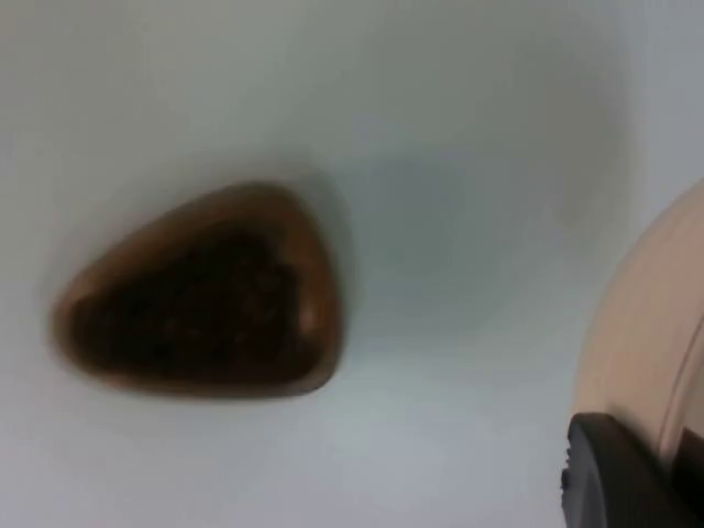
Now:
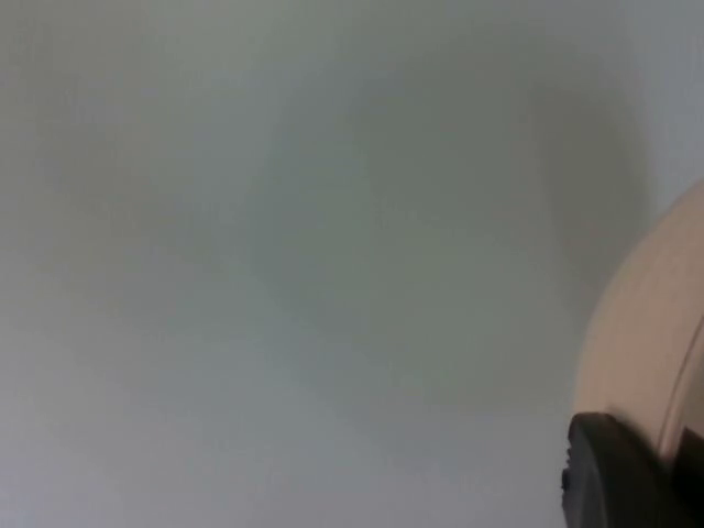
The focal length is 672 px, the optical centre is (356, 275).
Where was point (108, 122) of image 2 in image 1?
out of view
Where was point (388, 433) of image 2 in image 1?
out of view
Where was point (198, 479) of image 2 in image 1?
out of view
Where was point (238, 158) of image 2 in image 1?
out of view
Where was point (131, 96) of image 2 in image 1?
out of view
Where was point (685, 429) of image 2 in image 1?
on the gripper
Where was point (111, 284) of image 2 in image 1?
out of view
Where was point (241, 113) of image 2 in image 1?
out of view
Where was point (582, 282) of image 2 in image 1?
out of view
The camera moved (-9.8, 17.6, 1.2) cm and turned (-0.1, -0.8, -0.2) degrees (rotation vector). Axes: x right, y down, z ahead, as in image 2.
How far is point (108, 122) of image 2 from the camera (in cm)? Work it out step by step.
Match in image 1: out of view, so can't triangulate
Depth by eye ≈ 21.7 cm
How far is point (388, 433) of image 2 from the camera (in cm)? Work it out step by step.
Match in image 1: out of view, so can't triangulate
Depth by eye ≈ 25.2 cm
